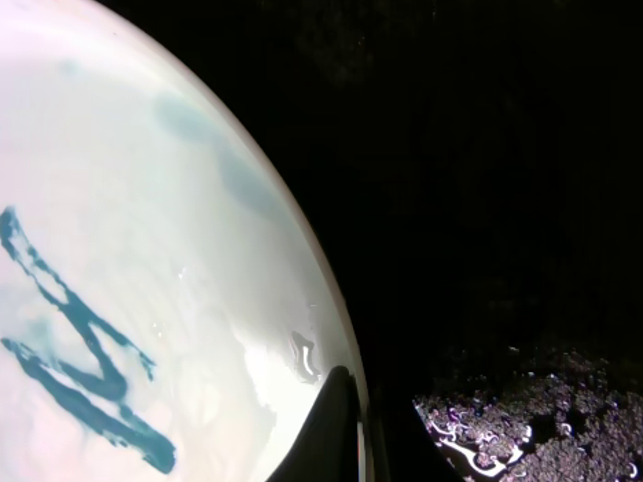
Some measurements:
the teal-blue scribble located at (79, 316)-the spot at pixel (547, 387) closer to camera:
spot at pixel (547, 387)
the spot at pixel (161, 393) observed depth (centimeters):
11.8
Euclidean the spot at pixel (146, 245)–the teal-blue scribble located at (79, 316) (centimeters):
3.2
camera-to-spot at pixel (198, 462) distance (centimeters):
11.8
